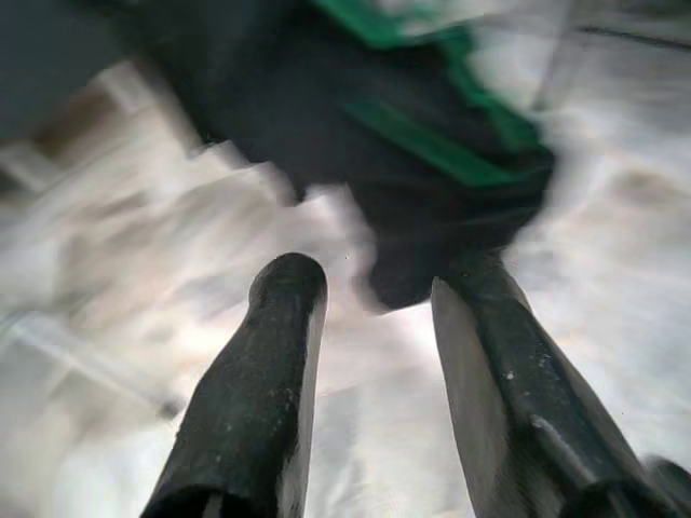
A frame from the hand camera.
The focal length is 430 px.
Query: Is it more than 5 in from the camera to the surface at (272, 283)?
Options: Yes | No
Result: No
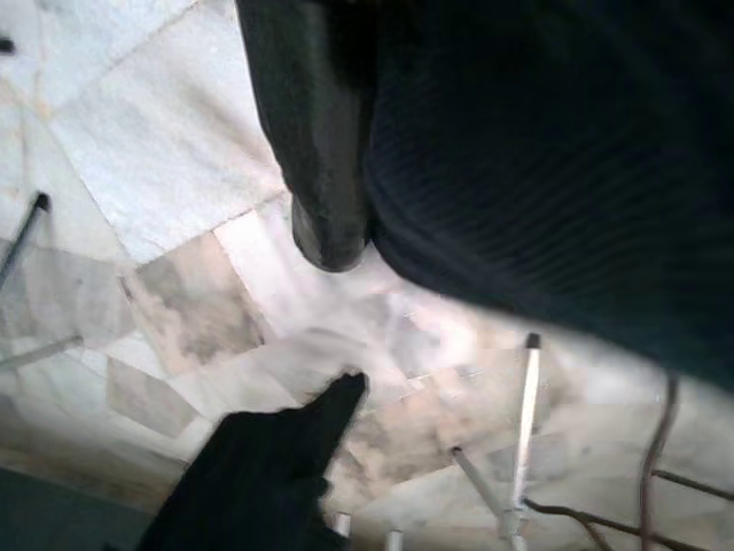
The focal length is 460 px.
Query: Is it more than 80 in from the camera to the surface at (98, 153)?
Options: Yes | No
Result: No
